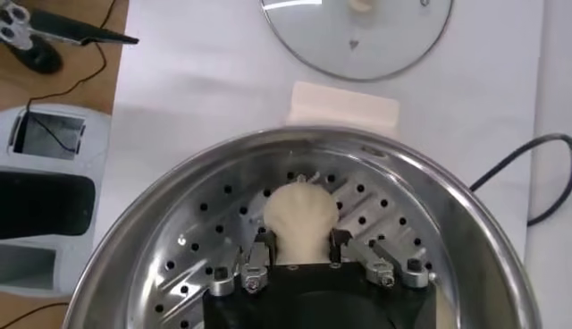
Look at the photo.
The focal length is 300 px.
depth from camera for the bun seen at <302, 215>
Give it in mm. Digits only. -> 228
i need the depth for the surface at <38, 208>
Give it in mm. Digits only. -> 746
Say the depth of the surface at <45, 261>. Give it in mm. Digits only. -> 818
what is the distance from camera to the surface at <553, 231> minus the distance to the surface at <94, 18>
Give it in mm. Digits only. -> -718
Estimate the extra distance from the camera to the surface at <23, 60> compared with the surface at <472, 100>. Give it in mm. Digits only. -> 654
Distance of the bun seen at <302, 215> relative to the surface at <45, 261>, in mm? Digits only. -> 937
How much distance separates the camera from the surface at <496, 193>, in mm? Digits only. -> 421
